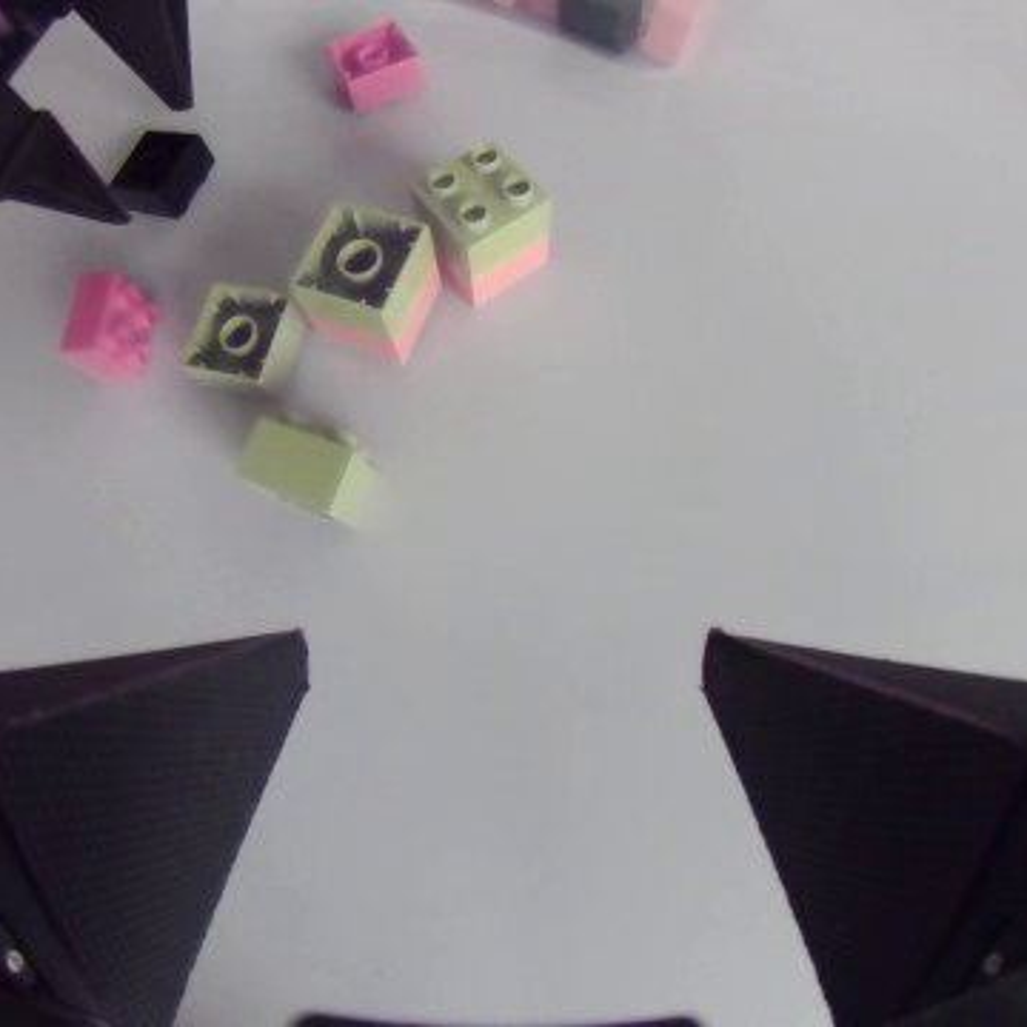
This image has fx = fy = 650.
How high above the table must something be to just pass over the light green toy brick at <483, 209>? 1.6 in
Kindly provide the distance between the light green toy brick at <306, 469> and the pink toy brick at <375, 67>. 6.8 in
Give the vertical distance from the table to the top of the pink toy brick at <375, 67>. 0.9 in
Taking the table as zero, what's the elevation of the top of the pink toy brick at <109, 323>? 1.2 in
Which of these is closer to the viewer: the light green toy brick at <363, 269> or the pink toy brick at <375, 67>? the light green toy brick
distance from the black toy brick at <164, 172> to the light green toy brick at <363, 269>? 4.4 in
